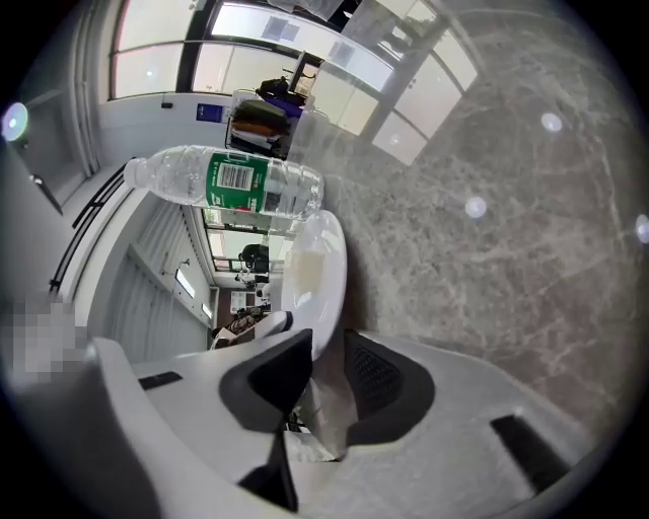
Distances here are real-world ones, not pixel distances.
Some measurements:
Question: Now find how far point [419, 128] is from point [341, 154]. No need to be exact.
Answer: 9 cm

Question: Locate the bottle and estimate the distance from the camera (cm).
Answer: [234, 182], 12 cm

